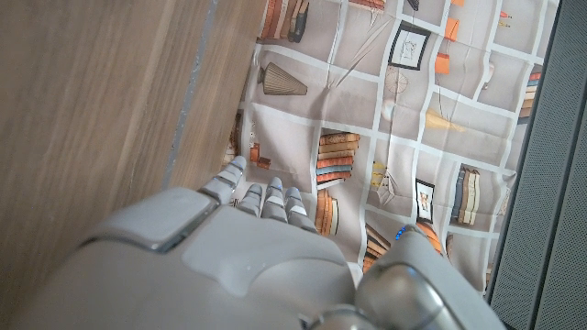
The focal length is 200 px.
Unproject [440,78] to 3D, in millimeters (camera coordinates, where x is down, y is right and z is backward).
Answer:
(-249, 412, -585)

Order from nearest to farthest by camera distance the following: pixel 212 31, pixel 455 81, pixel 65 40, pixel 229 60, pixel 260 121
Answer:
1. pixel 65 40
2. pixel 212 31
3. pixel 229 60
4. pixel 260 121
5. pixel 455 81

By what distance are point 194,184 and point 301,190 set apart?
0.861 ft

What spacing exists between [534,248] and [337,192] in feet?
3.99

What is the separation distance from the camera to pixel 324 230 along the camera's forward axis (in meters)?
0.58

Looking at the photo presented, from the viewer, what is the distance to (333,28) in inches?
21.58

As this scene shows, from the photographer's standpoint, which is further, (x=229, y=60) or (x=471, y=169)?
(x=471, y=169)

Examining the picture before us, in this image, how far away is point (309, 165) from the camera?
1.846ft

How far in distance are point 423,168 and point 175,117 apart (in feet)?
2.02

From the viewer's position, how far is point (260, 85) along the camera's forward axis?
0.53 metres

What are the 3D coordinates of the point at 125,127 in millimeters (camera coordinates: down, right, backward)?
(-35, -148, -176)

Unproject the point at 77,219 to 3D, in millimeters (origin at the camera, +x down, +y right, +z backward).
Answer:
(33, -166, -154)

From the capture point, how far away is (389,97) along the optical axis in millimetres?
564

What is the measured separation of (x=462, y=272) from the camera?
633 mm

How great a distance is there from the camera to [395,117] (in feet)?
1.84

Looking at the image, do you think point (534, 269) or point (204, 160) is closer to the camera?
point (204, 160)

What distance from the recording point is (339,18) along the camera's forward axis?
549mm

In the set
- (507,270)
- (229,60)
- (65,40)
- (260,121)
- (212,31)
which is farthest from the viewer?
(507,270)

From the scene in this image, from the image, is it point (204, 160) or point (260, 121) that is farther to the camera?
point (260, 121)

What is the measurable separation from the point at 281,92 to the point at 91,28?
1.432ft

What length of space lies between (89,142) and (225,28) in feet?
0.87

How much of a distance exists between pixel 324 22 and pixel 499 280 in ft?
5.02

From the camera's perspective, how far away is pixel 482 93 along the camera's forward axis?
607mm
